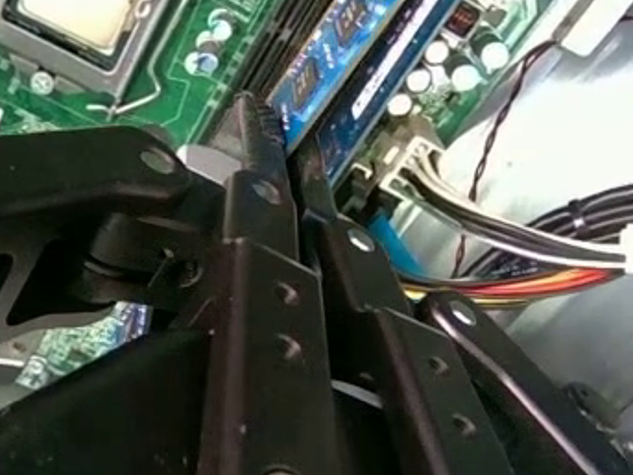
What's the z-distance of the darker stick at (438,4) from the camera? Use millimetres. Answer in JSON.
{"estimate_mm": 185}
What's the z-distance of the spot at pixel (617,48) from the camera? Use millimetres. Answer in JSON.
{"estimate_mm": 236}
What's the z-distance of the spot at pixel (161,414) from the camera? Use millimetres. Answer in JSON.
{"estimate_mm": 77}
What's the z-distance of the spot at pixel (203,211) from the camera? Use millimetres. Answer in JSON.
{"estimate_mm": 122}
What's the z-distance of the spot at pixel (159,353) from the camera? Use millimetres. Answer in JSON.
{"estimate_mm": 85}
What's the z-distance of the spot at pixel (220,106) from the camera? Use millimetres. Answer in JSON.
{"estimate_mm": 220}
